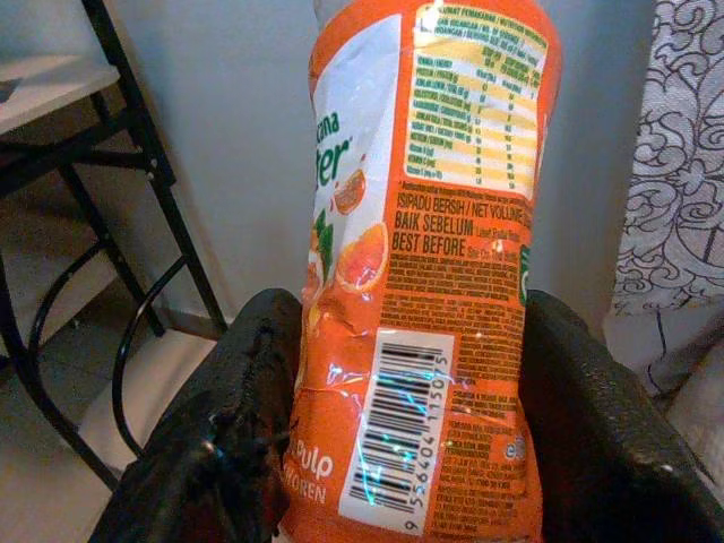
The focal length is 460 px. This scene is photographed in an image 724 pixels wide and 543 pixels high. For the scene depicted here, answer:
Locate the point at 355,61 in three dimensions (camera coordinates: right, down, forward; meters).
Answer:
(-0.001, -0.035, 0.079)

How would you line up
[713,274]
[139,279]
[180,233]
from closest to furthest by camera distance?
[713,274]
[180,233]
[139,279]

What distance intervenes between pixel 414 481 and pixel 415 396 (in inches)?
0.45

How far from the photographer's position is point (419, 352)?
0.068 metres

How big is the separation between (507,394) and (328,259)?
35mm

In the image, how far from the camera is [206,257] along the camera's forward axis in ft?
2.997

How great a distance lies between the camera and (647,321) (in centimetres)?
40.7

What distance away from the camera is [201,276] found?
0.848m

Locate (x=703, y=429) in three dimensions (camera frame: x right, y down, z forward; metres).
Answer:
(0.278, 0.132, 0.370)

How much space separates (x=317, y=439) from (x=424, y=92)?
56 millimetres

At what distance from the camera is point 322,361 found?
0.071m

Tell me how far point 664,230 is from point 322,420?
0.328 metres

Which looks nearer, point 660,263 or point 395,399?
point 395,399

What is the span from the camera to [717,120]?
27.2 centimetres

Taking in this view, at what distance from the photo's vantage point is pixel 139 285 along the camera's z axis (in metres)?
1.012

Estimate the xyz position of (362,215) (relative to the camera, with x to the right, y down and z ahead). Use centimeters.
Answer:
(0.0, -0.8, 7.2)

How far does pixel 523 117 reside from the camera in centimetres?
7.6

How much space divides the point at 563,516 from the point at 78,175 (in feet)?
3.281

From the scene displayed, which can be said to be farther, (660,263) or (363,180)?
(660,263)

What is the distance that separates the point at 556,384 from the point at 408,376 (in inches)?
0.88

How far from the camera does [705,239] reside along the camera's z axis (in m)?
0.302

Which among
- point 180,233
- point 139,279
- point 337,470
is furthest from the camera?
point 139,279

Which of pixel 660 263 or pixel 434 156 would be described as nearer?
pixel 434 156
